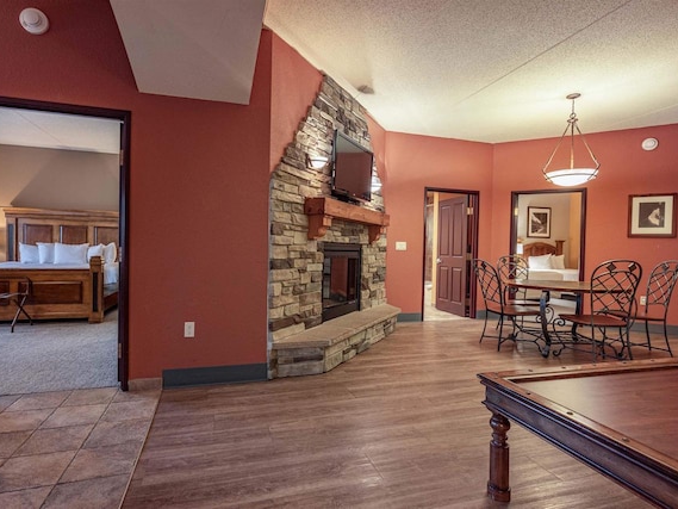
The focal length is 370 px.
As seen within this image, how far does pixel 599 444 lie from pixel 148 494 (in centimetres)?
171

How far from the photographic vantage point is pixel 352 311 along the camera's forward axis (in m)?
4.16

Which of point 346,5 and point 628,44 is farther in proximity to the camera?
point 628,44

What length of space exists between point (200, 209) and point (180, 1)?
4.28 ft

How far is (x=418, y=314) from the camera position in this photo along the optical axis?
17.8 ft

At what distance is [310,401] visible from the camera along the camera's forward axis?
2541 mm

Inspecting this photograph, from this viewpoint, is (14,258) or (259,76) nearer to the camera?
(259,76)

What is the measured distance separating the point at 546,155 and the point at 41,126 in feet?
24.3

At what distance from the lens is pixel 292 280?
3.09 meters

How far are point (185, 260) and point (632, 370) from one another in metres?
2.69

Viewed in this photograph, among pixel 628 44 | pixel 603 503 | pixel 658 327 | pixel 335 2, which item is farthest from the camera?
pixel 658 327

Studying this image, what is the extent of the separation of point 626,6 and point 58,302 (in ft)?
21.0

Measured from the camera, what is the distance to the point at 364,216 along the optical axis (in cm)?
384

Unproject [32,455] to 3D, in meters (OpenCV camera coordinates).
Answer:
(-1.55, 1.02, 1.80)

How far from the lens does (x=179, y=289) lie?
106 inches

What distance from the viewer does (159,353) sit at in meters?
2.66

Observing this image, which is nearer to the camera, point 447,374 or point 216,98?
point 216,98

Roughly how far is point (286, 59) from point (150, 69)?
1.13 meters

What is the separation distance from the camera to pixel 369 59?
334 cm

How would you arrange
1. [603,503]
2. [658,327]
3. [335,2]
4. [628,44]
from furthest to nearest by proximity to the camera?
[658,327], [628,44], [335,2], [603,503]

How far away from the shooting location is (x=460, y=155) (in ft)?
18.7

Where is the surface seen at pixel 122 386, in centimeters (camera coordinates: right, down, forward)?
(-157, 96, 260)

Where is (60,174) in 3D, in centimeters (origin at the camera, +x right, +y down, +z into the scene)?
(-502, -144, 642)
